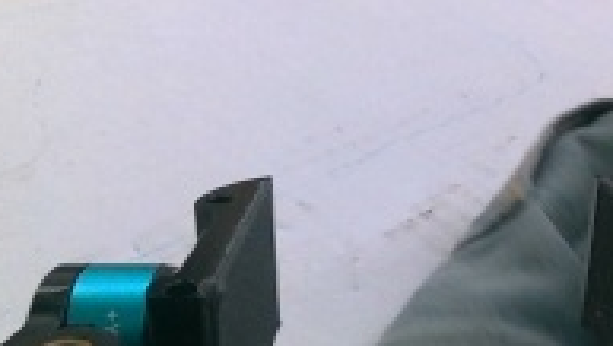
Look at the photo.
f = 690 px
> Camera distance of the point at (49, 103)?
29.0 cm
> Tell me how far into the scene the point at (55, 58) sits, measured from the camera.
32.1 cm
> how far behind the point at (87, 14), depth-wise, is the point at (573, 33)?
6.6 cm
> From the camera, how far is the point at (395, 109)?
31.9 cm
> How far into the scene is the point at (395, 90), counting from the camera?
33.4 cm
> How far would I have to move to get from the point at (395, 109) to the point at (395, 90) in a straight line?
1.8 cm
